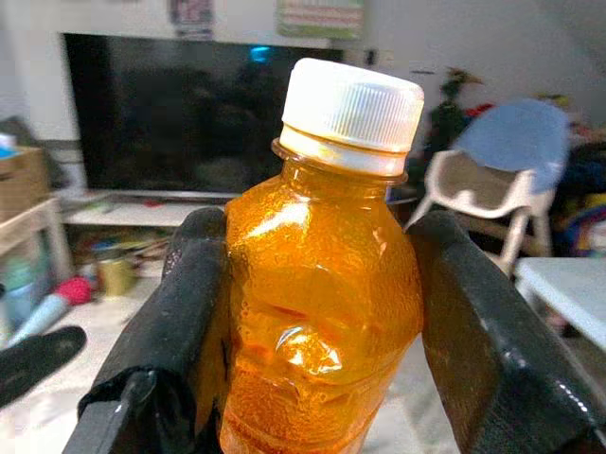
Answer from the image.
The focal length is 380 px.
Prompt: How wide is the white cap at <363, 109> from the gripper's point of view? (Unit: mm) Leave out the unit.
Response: 18

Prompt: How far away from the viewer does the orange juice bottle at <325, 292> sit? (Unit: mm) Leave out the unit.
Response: 74

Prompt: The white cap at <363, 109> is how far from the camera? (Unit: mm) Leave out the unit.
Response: 68

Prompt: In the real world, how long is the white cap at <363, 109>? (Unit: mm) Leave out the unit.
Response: 25

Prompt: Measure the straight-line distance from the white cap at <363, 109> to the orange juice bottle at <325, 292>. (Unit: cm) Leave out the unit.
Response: 3.5

